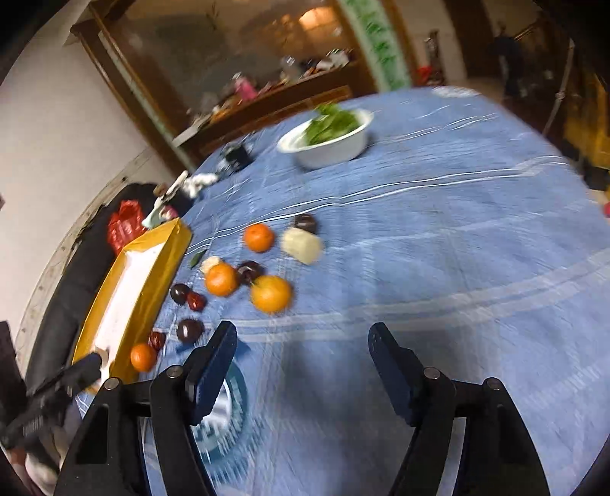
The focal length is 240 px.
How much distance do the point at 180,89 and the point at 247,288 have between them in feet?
5.527

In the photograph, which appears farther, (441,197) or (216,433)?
(441,197)

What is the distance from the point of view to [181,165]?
1.555m

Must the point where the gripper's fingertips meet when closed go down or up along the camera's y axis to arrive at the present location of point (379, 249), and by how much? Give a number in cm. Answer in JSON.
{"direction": "up", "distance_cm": 4.9}

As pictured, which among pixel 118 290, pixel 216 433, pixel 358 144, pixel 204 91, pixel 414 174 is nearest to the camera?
pixel 216 433

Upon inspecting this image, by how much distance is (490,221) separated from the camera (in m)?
0.160

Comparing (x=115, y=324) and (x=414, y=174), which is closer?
(x=414, y=174)

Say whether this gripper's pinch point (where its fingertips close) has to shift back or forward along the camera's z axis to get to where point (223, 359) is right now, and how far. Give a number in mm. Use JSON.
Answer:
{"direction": "back", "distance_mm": 37}

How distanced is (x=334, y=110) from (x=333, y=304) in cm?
27.8

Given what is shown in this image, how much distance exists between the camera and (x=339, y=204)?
0.263 m

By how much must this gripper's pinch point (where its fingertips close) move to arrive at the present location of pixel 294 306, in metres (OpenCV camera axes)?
(-0.007, 0.001, 0.072)

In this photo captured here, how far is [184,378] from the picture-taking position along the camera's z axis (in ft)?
0.227

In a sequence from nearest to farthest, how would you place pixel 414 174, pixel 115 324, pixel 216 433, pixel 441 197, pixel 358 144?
pixel 216 433 < pixel 441 197 < pixel 414 174 < pixel 358 144 < pixel 115 324

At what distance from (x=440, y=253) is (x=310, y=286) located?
117 mm

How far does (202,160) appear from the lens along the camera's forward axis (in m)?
1.376

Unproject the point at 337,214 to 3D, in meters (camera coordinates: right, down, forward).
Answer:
(0.040, -0.054, 0.252)

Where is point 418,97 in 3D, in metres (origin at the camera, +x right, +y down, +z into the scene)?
(0.272, -0.385, 0.389)

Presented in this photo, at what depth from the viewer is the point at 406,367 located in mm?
74

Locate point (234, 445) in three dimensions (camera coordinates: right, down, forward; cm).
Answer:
(-5.2, 14.1, 13.6)

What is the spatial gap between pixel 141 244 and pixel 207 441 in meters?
0.433

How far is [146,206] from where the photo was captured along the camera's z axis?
1.222m

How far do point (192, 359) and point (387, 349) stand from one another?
0.256ft

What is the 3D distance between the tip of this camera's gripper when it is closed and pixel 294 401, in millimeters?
64

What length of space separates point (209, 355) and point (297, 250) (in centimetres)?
13.8

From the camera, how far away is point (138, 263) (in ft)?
1.408

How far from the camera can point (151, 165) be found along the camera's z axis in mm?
1510
